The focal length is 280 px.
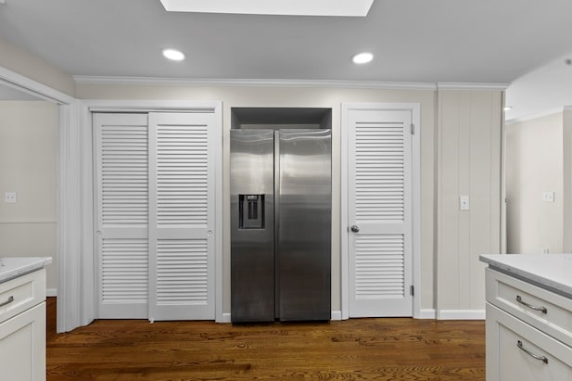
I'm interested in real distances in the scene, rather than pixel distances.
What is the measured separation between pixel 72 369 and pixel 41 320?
33.9 inches

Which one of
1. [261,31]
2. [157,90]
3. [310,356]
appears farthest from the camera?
[157,90]

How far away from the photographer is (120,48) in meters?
2.00

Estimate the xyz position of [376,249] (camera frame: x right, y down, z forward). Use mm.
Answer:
(894, 585, 2739)

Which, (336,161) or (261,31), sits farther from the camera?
(336,161)

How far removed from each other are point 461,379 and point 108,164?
3.38 m

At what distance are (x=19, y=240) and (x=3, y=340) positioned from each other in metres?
2.79

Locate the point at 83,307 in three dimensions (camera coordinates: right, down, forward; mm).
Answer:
(-1889, 1090, 2563)

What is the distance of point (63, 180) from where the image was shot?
2456mm

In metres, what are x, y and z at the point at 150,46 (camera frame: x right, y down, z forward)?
(-0.98, -1.04, 1.98)

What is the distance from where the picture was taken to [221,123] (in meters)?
2.64

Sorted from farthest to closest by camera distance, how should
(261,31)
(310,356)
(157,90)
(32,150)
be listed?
1. (32,150)
2. (157,90)
3. (310,356)
4. (261,31)

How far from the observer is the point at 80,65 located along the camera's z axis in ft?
7.54

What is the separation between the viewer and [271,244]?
2591 mm

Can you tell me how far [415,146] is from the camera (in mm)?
2734

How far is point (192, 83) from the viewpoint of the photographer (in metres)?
2.61

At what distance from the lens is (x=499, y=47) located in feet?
6.59

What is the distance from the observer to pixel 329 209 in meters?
2.62

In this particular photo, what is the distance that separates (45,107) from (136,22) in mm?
2484

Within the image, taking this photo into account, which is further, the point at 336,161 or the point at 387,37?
the point at 336,161

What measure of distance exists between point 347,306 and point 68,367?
2291 millimetres

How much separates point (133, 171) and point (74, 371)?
64.6 inches

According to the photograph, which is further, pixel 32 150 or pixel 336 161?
pixel 32 150
